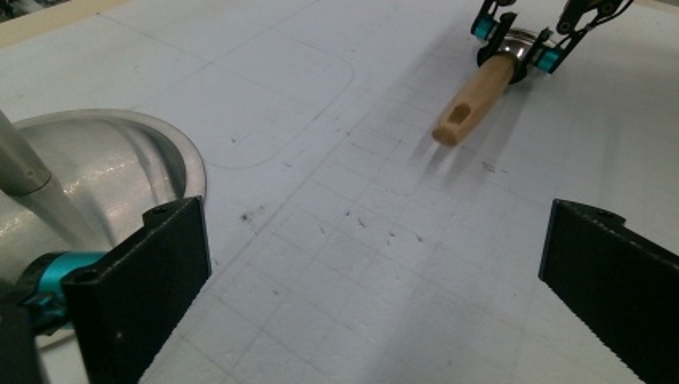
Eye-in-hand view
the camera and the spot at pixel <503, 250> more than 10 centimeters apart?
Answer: yes
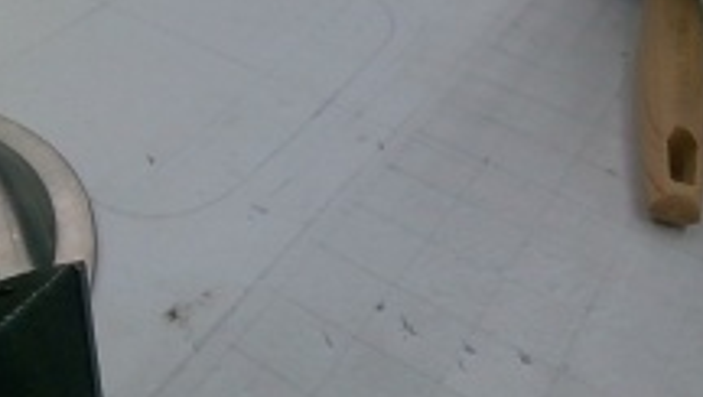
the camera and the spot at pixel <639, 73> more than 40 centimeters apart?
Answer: no
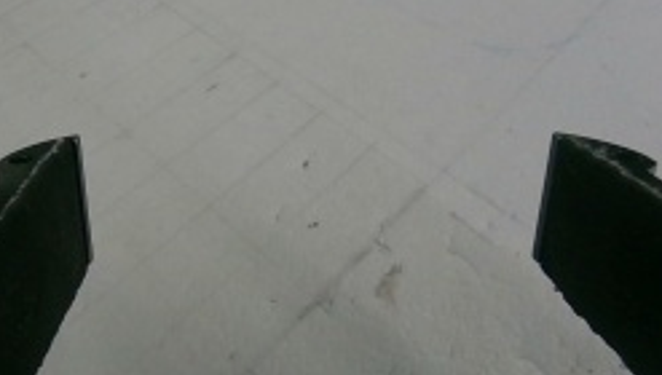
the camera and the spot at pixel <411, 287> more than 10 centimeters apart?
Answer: yes
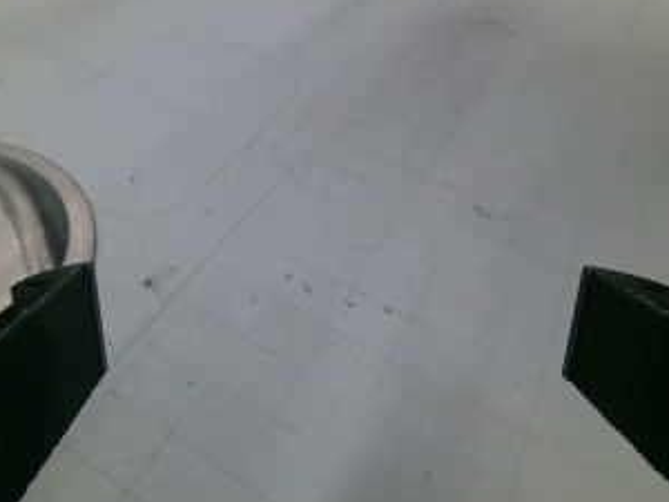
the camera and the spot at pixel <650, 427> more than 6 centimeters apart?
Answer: yes
